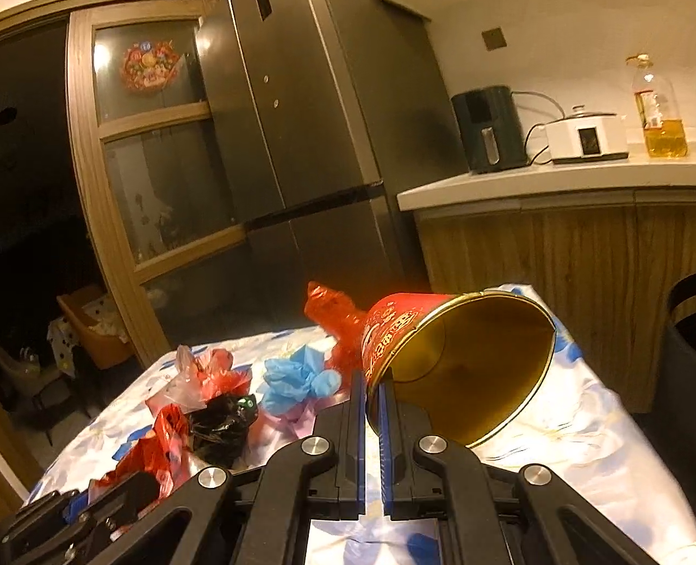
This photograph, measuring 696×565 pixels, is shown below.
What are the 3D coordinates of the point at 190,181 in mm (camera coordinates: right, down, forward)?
(-679, -437, 1282)

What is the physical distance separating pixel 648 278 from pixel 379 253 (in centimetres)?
71.4

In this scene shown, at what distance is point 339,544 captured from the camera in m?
0.17

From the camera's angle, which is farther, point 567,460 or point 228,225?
point 228,225

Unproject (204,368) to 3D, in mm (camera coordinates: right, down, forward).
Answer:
(-129, 75, 274)

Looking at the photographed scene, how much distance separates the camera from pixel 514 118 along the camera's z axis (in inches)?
37.53

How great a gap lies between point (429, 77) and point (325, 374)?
124.5cm

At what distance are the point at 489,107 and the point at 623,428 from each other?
1.08 m

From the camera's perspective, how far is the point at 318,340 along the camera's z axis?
0.50 meters

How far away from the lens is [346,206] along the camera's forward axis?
922 millimetres

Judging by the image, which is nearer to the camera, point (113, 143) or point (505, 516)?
point (505, 516)

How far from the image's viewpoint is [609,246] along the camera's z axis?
59.9cm

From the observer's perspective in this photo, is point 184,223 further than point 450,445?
Yes

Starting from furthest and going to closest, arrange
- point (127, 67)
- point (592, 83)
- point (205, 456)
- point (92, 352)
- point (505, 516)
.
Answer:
point (92, 352) > point (127, 67) > point (592, 83) > point (205, 456) > point (505, 516)

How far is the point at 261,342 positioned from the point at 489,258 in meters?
0.61

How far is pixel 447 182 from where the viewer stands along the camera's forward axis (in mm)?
922

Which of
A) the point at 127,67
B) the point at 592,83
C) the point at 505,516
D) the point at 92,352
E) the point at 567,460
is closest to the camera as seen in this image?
the point at 505,516

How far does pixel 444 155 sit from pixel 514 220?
50.7cm

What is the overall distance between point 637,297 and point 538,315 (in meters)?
0.76

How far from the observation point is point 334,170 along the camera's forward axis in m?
0.90

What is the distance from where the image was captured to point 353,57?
810mm

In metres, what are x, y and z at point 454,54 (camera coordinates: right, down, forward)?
(0.423, -0.963, 1.118)

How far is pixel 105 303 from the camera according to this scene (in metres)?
1.82
